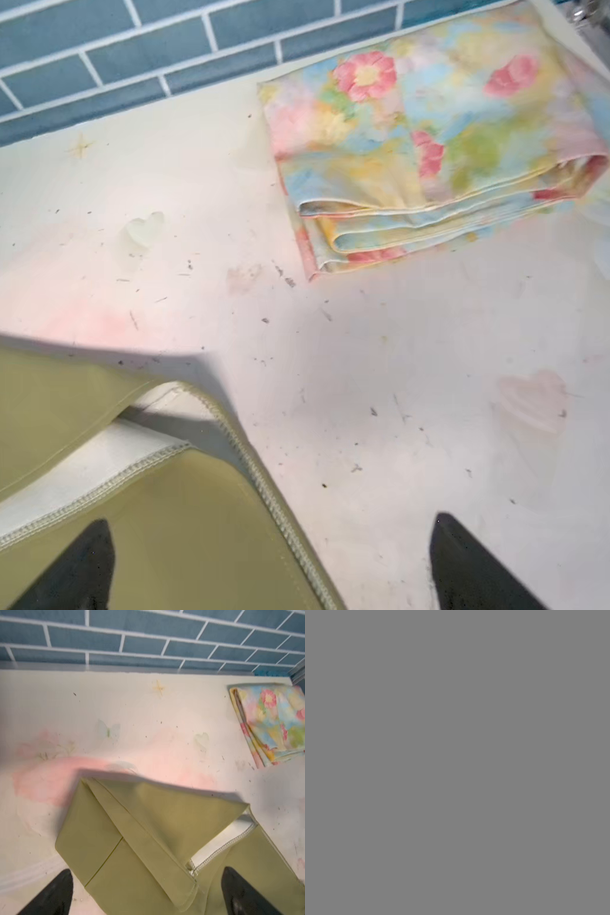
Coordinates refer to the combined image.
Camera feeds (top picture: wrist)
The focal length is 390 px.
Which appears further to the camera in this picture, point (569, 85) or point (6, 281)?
point (6, 281)

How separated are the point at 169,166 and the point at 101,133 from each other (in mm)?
97

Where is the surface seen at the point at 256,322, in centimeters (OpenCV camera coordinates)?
(-3.5, 1.2, 27.8)

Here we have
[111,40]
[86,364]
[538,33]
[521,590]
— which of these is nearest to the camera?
[521,590]

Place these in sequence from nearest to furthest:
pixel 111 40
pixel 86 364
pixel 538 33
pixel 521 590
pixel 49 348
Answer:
pixel 521 590 < pixel 86 364 < pixel 49 348 < pixel 538 33 < pixel 111 40

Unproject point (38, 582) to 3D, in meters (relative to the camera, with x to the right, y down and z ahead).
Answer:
(-0.048, 0.047, 0.066)

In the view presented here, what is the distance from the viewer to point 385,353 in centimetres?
26.0

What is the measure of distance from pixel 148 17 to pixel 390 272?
319 millimetres

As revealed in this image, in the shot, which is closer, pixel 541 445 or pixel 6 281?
pixel 541 445

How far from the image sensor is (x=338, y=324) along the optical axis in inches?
10.70

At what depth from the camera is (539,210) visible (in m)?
0.29

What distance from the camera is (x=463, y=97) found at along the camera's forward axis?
0.31 meters

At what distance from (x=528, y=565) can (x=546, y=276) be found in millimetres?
159

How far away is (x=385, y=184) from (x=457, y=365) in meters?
0.13

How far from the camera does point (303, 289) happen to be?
0.29 m

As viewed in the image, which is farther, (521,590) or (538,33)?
(538,33)

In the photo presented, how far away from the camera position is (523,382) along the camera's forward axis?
24.5 centimetres

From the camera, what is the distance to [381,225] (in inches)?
10.95

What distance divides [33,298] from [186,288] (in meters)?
0.13

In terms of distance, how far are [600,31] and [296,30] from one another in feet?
1.00

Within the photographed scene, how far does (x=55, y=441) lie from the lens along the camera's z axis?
0.756 feet

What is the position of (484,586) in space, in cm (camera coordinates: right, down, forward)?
(3.4, 5.1, 8.0)

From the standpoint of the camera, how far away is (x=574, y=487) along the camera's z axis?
220 mm
